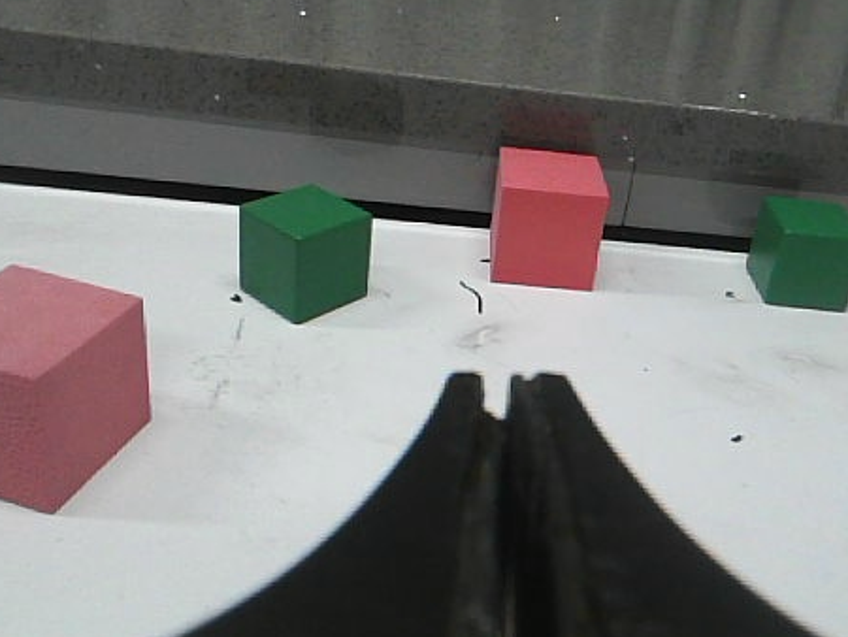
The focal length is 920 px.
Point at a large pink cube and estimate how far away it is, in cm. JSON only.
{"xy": [29, 383], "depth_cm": 31.1}
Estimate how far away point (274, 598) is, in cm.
6.3
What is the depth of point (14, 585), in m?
0.305
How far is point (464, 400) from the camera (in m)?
0.106
